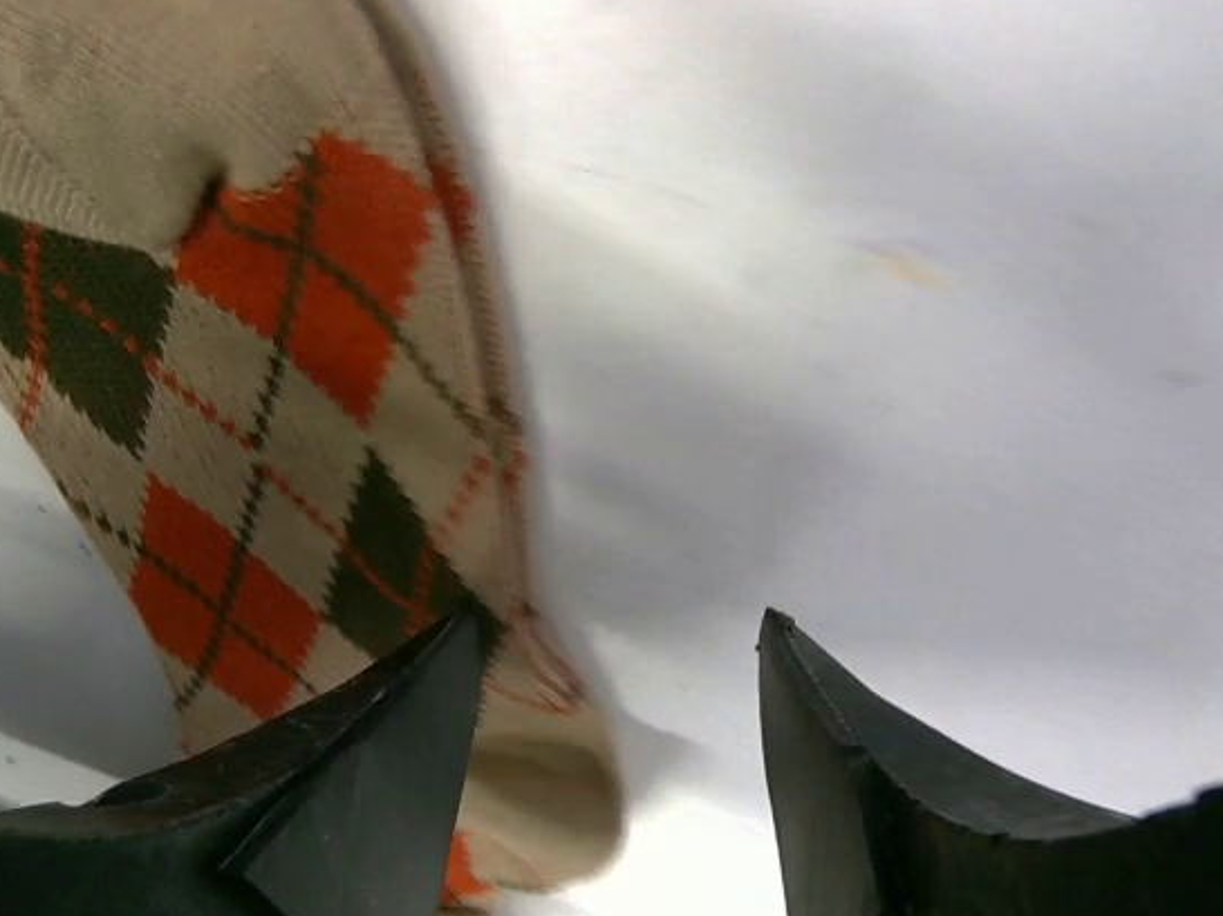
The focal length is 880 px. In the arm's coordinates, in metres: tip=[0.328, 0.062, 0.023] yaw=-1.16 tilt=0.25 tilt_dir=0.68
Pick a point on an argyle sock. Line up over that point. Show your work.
Argyle sock: at (204, 251)
Spot straight below the gripper: (622, 591)
Error right in the picture: about -0.057 m
Error up in the picture: about 0.062 m
Picture right, in the arm's axes = (cos(yaw), sin(yaw)) = (cos(-1.16), sin(-1.16)) = (0.399, -0.917)
Picture up, in the arm's axes = (-sin(yaw), cos(yaw)) = (0.917, 0.399)
Move = error right * picture right + error up * picture up = -0.057 * (0.399, -0.917) + 0.062 * (0.917, 0.399) = (0.034, 0.077) m
Goal = tip + move = (0.328, 0.062) + (0.034, 0.077) = (0.362, 0.139) m
Distance to move = sqrt(0.034^2 + 0.077^2) = 0.084 m
Lined up already (within 0.02 m)? 0.084 >= 0.02, so no
